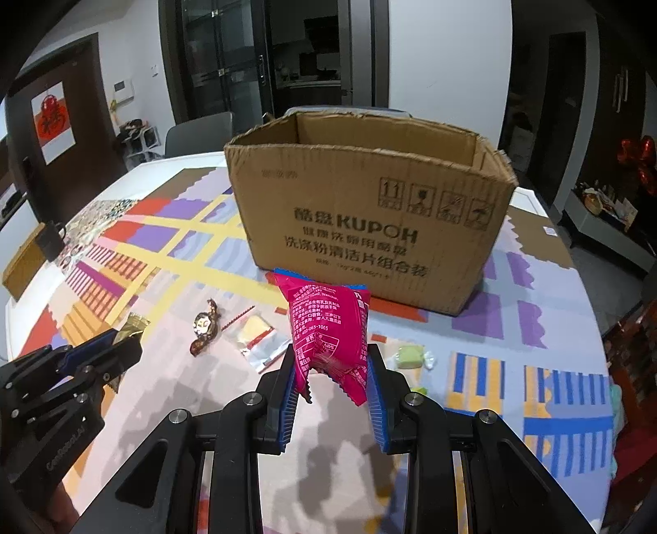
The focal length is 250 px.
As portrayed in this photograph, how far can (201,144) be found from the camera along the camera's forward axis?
2.402 feet

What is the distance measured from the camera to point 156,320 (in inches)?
9.49

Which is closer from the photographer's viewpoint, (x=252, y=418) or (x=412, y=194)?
(x=252, y=418)

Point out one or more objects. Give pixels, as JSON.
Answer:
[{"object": "red paper decoration", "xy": [51, 118]}, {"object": "low cluttered shelf", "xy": [607, 217]}]

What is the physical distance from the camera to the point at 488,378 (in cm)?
18.5

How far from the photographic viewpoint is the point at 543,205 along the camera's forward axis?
71.10 inches

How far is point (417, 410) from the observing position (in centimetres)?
6.6

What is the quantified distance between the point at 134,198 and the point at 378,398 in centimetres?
75.5

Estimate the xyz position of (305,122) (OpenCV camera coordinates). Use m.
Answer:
(-0.033, -0.198, 0.268)

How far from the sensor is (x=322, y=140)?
280 mm

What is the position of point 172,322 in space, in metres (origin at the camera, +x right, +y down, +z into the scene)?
(-0.178, 0.044, 0.240)

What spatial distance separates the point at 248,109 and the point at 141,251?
1.841 meters

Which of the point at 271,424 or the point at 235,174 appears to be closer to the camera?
the point at 271,424

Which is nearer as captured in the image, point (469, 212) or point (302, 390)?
point (302, 390)

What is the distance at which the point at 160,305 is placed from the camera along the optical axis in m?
0.256

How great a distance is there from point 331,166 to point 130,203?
2.130 ft

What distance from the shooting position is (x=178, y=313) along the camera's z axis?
0.248m

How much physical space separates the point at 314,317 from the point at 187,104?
212.0 centimetres
